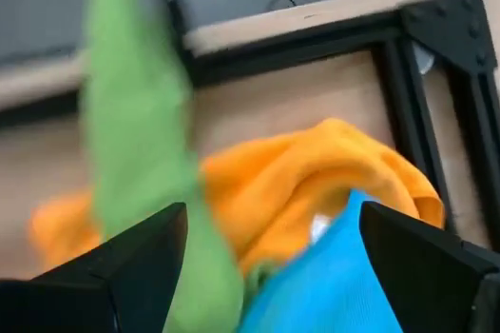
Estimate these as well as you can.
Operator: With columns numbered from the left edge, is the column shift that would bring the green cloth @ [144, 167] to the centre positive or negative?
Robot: positive
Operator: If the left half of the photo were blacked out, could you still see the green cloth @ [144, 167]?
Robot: no
